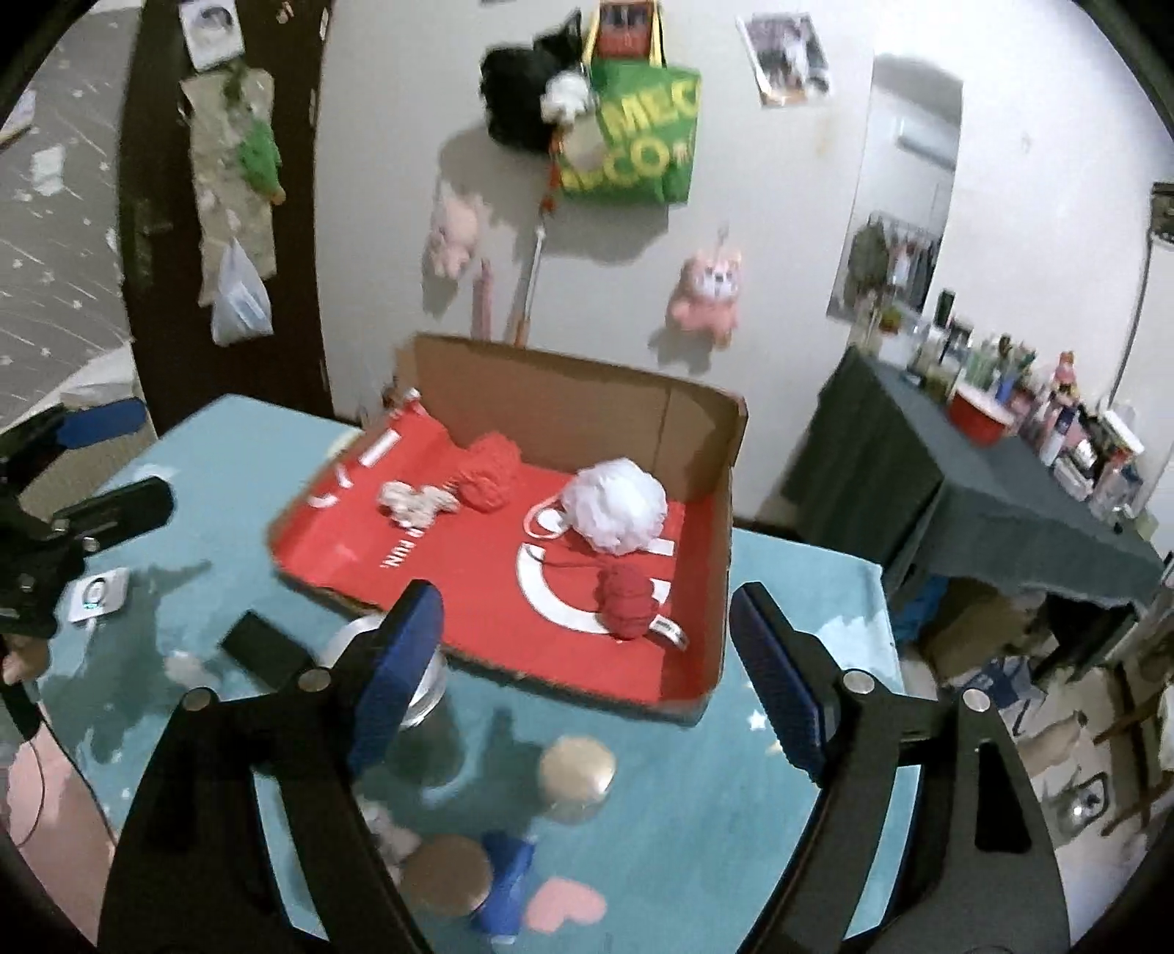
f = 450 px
Input: How wide should I open the fingers to get around the white plush @ [617, 505]?
Output: That'd be about 9.5 cm.
Input: Based on this photo, what's the distance between the box @ [572, 415] and the blue cloth @ [690, 842]?
Output: They're about 39.6 cm apart.
